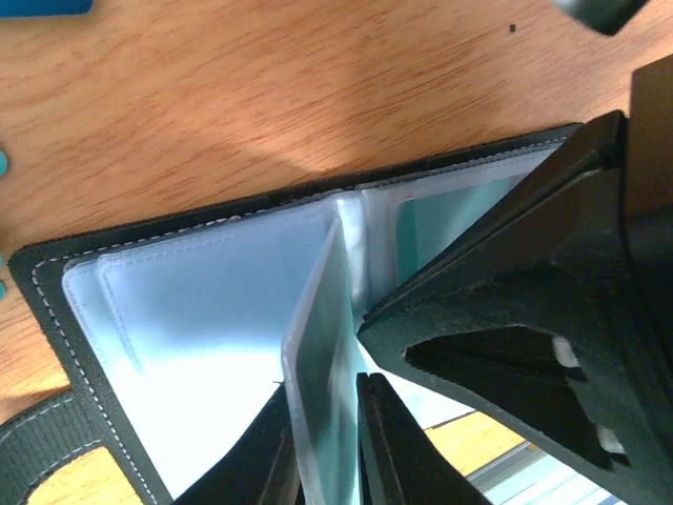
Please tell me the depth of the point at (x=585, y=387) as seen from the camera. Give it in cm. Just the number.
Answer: 6.8
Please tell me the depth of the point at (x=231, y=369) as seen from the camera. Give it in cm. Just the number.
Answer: 11.3
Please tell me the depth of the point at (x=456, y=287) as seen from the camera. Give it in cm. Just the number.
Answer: 7.4
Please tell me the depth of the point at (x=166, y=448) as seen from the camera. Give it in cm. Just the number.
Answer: 12.2
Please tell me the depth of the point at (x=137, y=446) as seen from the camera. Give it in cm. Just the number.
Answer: 12.0
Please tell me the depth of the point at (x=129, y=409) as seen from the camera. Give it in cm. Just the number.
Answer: 11.3
